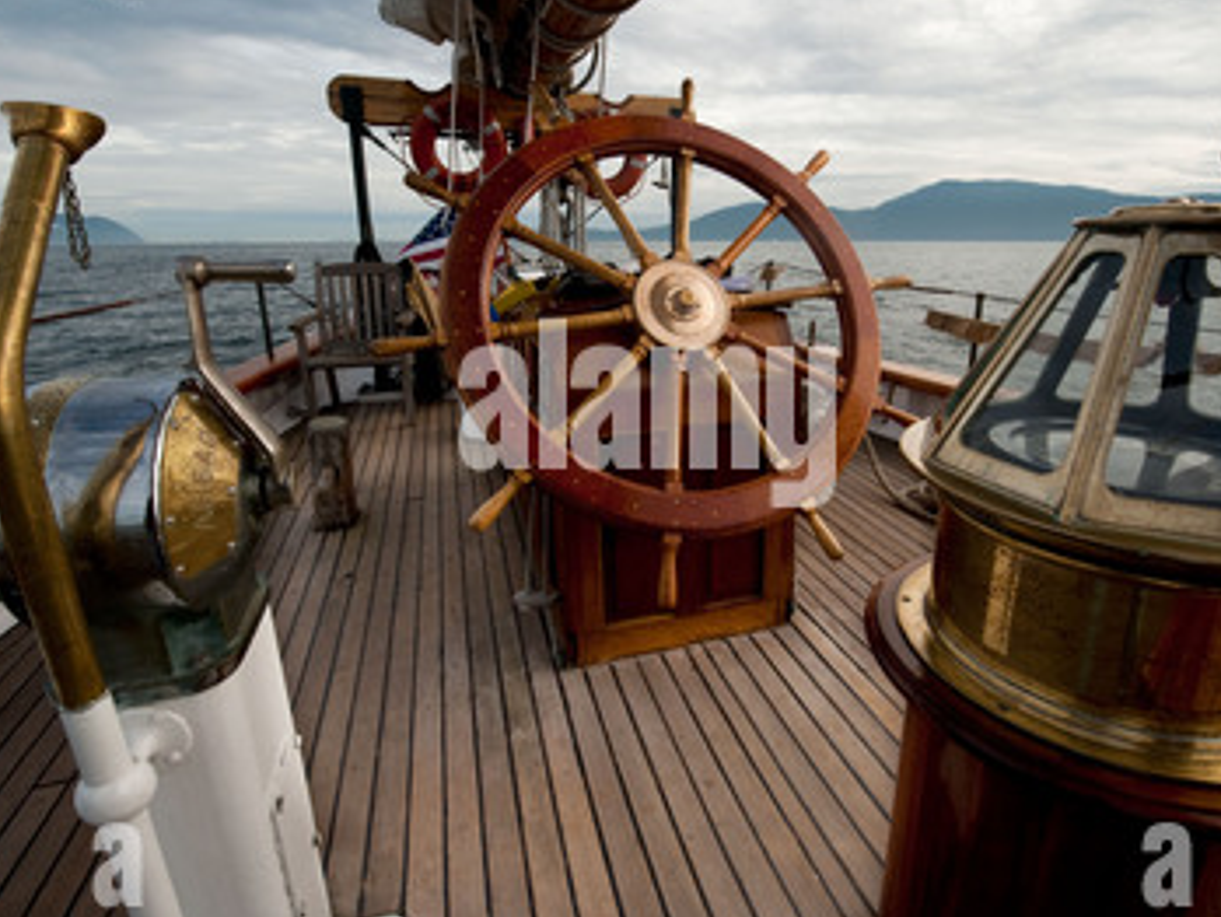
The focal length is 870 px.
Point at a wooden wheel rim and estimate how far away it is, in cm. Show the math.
Pixel: (516, 400)
Opposite edges: (488, 180), (834, 477)
Apparent size = √((834 - 488)² + (477 - 180)²) = 456 px
Physical size ≈ 92.2 cm
Distance = focal length × physical size / apparent size = 870 × 92.2 / 456 = 175.9 cm
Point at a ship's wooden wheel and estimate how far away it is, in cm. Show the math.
Pixel: (662, 334)
Opposite edges: (414, 180), (851, 449)
Apparent size = √((851 - 414)² + (449 - 180)²) = 513 px
Physical size ≈ 111.0 cm
Distance = focal length × physical size / apparent size = 870 × 111.0 / 513 = 188.2 cm
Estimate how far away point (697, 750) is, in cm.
218.2
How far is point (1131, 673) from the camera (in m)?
0.989
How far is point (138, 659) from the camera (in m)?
1.162
